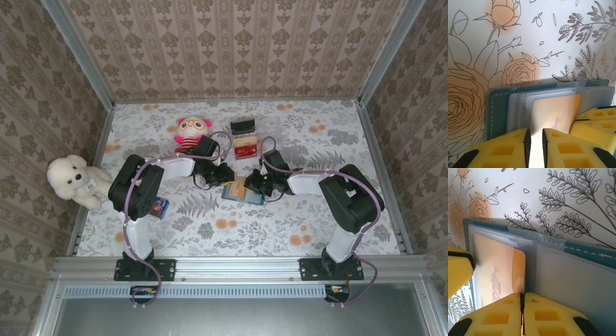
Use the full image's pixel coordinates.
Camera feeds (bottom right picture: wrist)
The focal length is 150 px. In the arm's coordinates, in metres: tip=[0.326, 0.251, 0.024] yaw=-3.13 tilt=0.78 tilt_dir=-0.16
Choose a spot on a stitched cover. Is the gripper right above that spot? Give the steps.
Stitched cover: at (597, 254)
Going straight down, the gripper lands at: (531, 293)
Offset right in the image ≈ 0.035 m
Offset up in the image ≈ 0.037 m
Image right, in the arm's axes = (cos(yaw), sin(yaw)) = (cos(-3.13), sin(-3.13)) = (-1.000, -0.012)
Image up, in the arm's axes = (-sin(yaw), cos(yaw)) = (0.012, -1.000)
Move = offset right × image right + offset up × image up = 0.035 × (-1.000, -0.012) + 0.037 × (0.012, -1.000) = (-0.035, -0.037) m
Target = tip + move = (0.326, 0.251) + (-0.035, -0.037) = (0.291, 0.214) m
Distance to move = √((-0.035)² + (-0.037)²) = 0.051 m
Lined up (within 0.02 m)? 0.051 ≥ 0.02, so no
